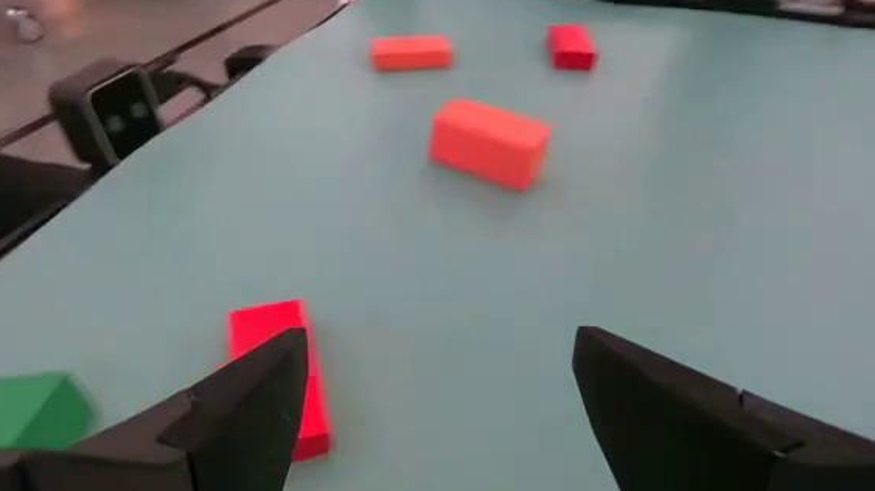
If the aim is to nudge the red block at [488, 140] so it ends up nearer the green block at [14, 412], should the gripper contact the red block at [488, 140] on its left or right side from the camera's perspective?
right
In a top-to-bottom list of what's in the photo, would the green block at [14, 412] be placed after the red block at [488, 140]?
yes
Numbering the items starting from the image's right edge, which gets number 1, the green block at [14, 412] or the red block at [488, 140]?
the red block
